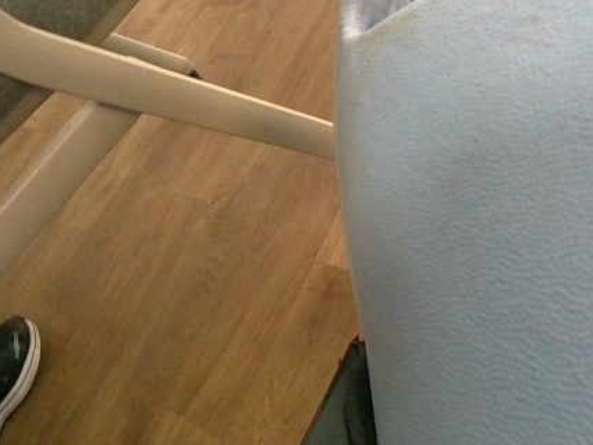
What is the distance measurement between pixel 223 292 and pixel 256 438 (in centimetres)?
20.9

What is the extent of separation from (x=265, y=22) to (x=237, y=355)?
640 millimetres

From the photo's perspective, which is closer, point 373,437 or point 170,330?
point 373,437

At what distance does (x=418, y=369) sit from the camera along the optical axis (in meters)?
0.066

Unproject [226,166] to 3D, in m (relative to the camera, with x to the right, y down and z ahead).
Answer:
(-0.111, -0.090, 0.902)

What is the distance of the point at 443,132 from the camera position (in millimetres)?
63

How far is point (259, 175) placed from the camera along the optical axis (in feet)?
2.776

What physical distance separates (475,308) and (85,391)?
0.808 meters

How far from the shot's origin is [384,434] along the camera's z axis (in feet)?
0.221

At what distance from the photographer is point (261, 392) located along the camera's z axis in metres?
0.630

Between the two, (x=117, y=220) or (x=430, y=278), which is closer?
(x=430, y=278)

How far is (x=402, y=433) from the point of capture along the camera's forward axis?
0.066 m

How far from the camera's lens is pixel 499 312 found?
6.0 cm

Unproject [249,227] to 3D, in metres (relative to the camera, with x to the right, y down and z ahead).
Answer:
(-0.065, 0.007, 0.791)

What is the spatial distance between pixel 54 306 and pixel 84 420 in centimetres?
24.0

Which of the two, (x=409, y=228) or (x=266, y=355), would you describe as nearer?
(x=409, y=228)

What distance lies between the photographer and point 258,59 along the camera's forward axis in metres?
0.977
